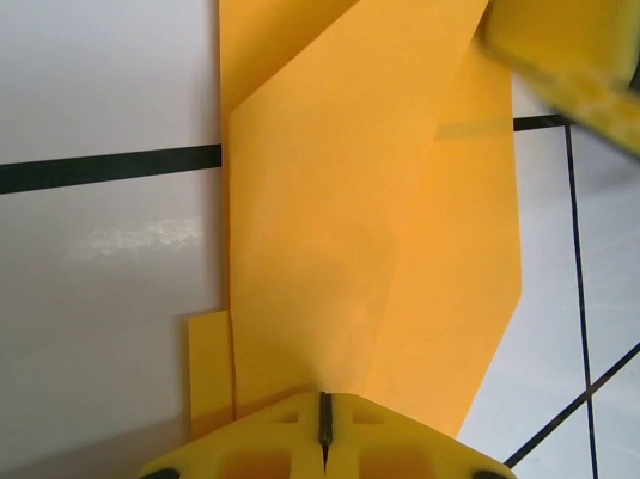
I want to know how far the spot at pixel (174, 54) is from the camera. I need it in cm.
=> About 7.8 cm.
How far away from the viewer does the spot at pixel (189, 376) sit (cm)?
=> About 8.0 cm.
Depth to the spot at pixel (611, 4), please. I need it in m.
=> About 0.103 m.
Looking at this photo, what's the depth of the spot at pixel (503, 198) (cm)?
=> About 13.7 cm.
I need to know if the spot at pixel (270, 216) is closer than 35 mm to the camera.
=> No.
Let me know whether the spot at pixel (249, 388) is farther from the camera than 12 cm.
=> No.
